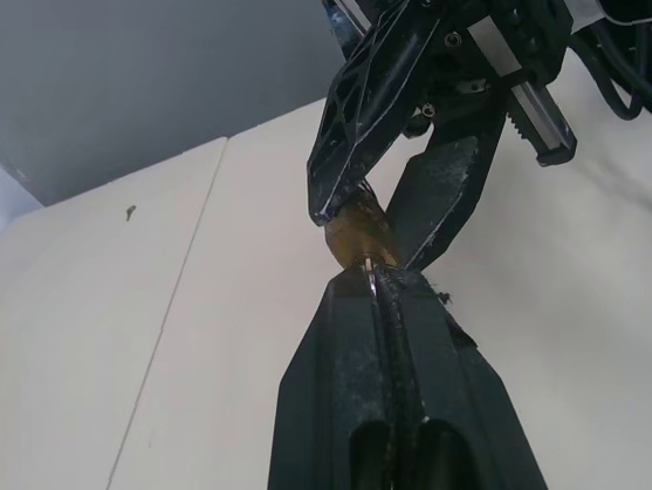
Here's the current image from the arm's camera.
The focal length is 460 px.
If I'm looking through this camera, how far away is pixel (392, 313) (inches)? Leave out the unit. 2.9
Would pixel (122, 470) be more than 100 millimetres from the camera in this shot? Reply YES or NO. YES
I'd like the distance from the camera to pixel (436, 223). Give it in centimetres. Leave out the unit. 11.8
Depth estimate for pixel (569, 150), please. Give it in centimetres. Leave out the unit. 14.9
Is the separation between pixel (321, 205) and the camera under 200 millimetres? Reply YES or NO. YES
